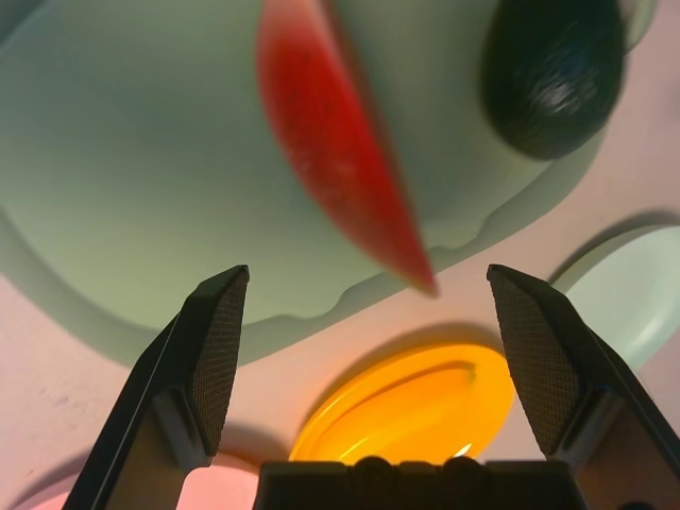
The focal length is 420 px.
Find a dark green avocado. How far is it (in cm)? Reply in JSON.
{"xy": [554, 52], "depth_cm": 17.7}
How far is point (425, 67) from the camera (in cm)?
18.0
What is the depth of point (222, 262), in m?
0.200
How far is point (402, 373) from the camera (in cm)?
27.3
